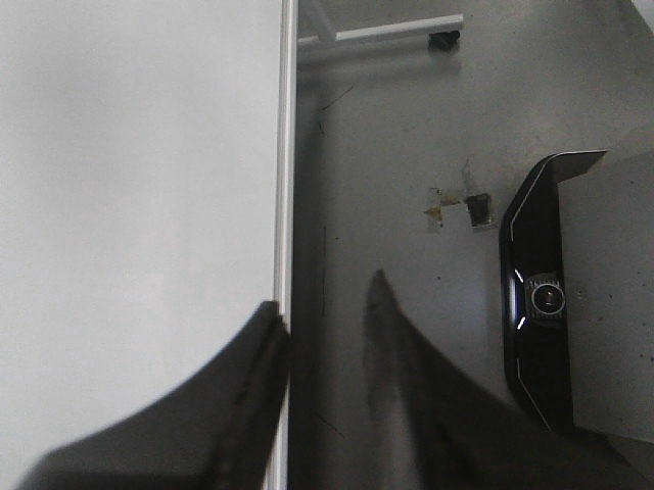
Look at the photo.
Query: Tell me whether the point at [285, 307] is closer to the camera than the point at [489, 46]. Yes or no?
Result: Yes
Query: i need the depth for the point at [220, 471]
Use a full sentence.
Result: The distance between the camera and the point at [220, 471] comes out to 6cm.
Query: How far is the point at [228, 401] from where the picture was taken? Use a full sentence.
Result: The distance between the camera and the point at [228, 401] comes out to 8cm.
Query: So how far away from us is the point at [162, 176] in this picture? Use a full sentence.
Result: From the lens, the point at [162, 176] is about 36cm away.
